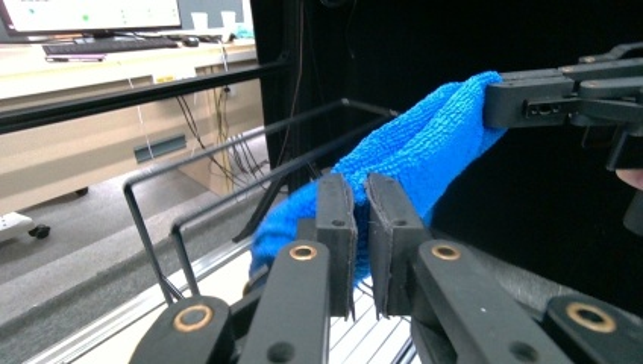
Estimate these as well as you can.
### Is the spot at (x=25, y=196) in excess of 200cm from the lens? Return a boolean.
False

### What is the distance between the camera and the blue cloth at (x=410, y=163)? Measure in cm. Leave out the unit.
13.6

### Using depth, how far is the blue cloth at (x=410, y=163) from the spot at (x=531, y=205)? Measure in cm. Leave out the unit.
107.4

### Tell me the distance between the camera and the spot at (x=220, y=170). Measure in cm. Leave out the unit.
161.9

